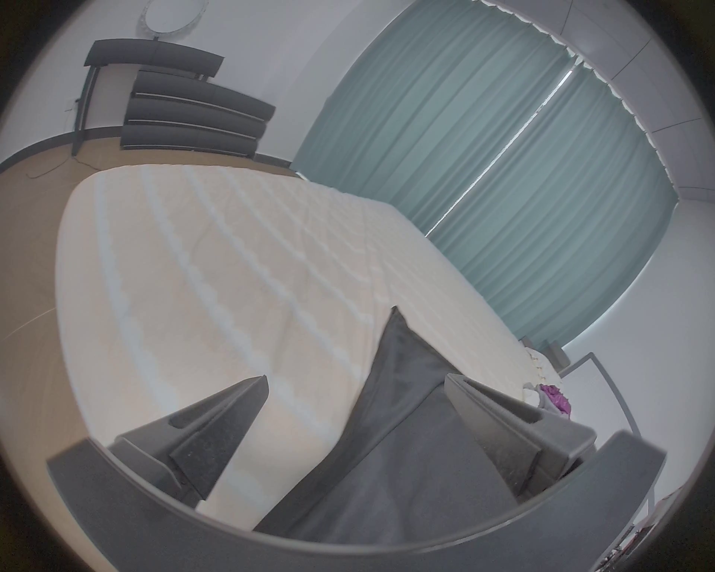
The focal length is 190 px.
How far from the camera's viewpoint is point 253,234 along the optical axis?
0.846ft

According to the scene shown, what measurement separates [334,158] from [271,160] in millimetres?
667

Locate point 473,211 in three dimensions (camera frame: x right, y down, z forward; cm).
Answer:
(90.7, -58.3, 132.0)

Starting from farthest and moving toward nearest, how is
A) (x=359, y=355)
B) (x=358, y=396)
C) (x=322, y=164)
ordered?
(x=322, y=164) > (x=359, y=355) > (x=358, y=396)

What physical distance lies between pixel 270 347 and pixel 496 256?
5.587ft

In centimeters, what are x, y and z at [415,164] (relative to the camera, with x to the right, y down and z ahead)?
(47.9, -99.8, 140.2)

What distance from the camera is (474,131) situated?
1087 mm

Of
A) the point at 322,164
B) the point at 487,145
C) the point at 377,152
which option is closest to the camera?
the point at 487,145

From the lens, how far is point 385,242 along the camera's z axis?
0.578 metres

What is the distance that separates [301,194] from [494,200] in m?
1.477

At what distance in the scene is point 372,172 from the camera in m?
1.586

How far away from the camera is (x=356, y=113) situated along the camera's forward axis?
1.428 metres

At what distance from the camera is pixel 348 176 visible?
5.569 feet

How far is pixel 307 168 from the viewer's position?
6.101 feet

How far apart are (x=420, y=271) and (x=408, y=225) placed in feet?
1.845

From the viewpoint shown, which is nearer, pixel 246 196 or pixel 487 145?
pixel 246 196

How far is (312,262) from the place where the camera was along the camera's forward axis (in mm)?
299

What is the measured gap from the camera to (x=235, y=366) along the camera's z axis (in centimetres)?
13.8

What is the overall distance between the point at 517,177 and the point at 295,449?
5.998 feet

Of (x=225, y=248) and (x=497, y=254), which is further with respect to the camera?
(x=497, y=254)

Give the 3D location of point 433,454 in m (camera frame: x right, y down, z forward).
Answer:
(0.091, 0.203, 0.177)

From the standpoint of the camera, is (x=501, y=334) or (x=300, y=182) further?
(x=501, y=334)

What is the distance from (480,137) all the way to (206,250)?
5.910 feet
